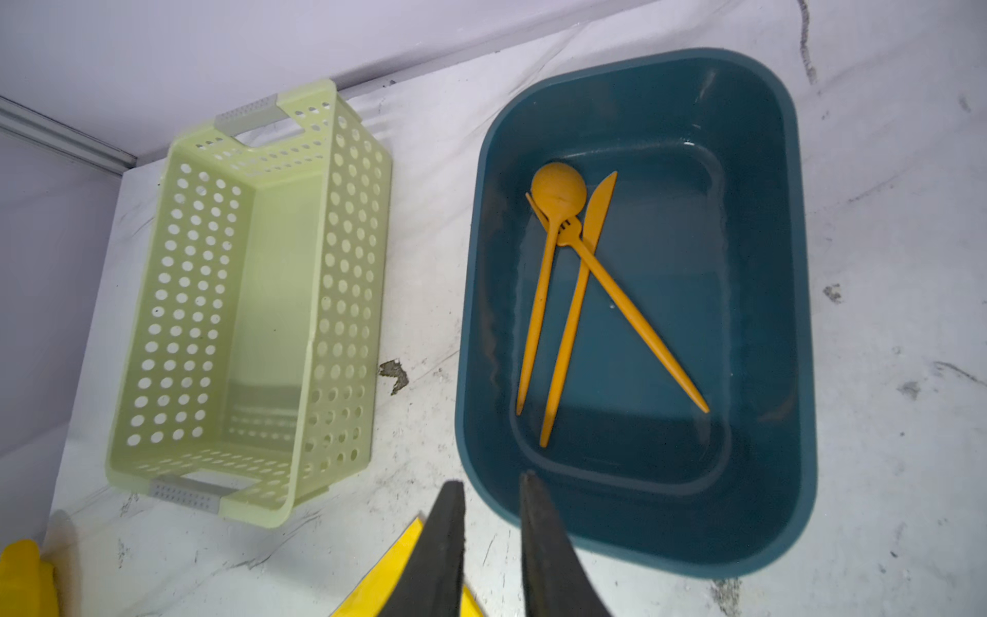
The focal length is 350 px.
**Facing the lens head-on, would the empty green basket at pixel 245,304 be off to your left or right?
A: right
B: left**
A

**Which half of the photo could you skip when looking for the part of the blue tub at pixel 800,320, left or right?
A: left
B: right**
A

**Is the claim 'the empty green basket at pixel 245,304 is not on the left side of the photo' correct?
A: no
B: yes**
A

